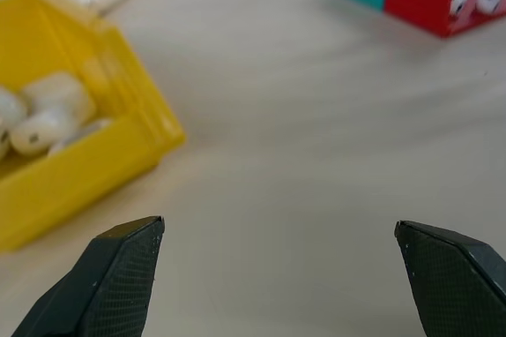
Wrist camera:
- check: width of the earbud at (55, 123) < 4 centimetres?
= Yep
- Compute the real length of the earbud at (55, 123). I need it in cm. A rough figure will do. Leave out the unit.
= 4
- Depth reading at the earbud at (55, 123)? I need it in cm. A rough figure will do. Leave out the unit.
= 22
